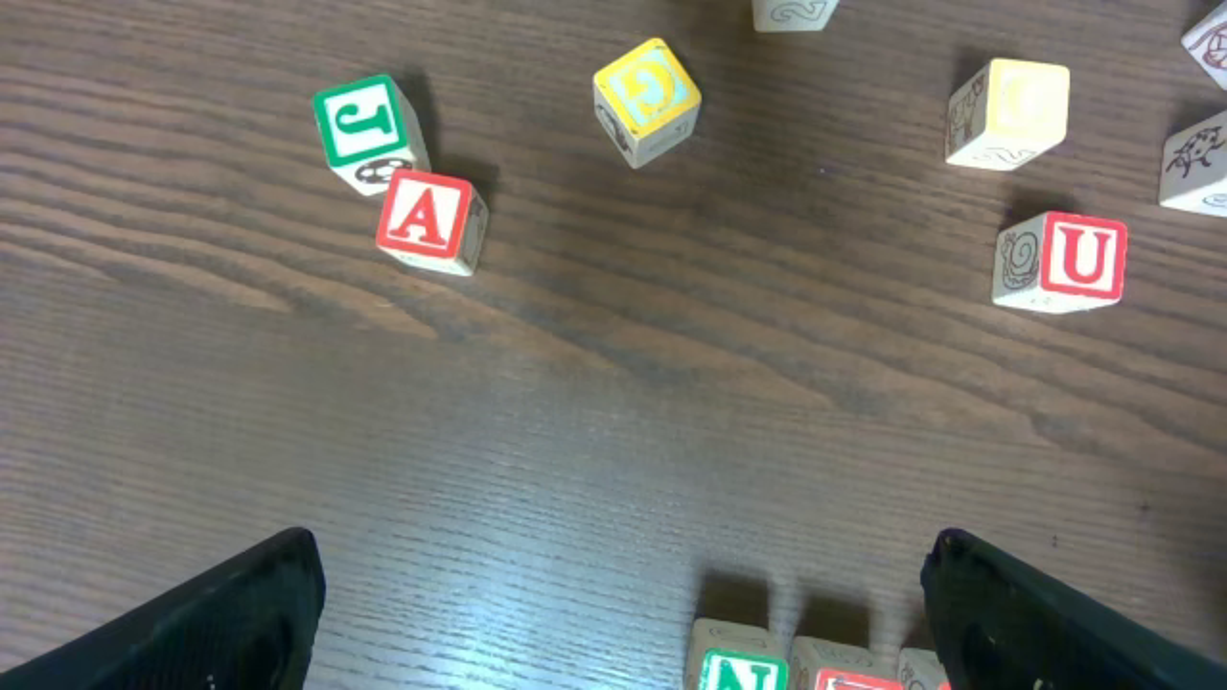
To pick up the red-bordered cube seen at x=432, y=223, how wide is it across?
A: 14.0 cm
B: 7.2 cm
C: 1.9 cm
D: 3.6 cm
D
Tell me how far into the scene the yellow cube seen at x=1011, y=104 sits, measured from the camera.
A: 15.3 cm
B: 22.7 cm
B
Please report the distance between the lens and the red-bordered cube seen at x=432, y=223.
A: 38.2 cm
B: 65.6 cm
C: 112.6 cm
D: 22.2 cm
D
